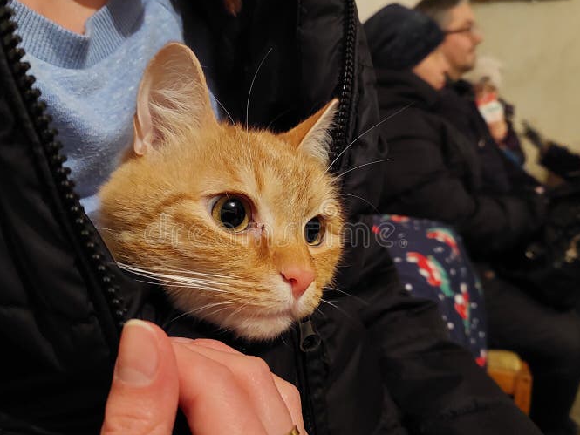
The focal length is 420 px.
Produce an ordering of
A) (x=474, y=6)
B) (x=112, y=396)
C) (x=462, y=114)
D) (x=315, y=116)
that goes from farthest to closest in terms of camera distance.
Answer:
(x=474, y=6) → (x=462, y=114) → (x=315, y=116) → (x=112, y=396)

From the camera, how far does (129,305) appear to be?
1.57 feet

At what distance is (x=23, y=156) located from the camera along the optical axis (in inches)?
14.6

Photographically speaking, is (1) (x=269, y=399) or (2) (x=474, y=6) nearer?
(1) (x=269, y=399)

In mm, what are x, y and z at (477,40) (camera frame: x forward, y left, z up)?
(2484, -1094, 1034)

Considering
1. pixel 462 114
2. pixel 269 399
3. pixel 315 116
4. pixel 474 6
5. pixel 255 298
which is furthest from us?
pixel 474 6

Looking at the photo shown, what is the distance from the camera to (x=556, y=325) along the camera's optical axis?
5.38ft

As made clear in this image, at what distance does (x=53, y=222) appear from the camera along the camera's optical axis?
1.30ft

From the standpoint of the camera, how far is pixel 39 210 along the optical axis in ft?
1.27

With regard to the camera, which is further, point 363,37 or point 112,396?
point 363,37

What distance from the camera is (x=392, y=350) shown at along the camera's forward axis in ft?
2.71

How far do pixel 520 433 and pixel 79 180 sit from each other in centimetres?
85

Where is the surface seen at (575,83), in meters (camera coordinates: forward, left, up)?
(3.30, -2.20, 1.03)

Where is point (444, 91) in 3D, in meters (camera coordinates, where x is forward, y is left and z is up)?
(2.18, -0.79, 0.65)

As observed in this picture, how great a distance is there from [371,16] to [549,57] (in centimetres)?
214

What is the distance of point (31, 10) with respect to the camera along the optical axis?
24.4 inches

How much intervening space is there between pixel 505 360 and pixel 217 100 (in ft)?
3.74

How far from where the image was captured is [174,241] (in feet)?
1.78

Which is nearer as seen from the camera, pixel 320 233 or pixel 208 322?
pixel 208 322

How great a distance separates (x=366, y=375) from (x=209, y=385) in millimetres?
377

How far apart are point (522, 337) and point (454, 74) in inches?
60.6

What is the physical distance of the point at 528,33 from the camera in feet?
11.0

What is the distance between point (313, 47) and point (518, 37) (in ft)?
11.1
